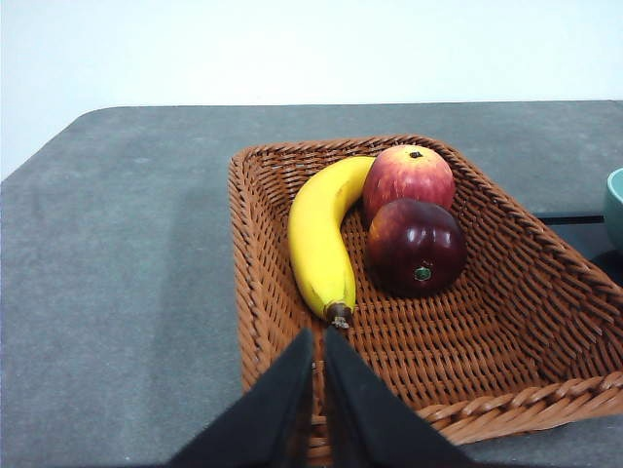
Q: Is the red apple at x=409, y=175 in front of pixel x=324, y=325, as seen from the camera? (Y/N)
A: N
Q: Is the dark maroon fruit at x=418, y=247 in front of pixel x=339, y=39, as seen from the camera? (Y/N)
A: Y
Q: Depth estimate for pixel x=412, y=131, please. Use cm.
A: 60.1 cm
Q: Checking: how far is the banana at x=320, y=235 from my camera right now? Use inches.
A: 11.5 in
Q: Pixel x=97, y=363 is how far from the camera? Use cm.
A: 26.0 cm
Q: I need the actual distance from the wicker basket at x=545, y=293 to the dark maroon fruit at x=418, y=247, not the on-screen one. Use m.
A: 0.077 m
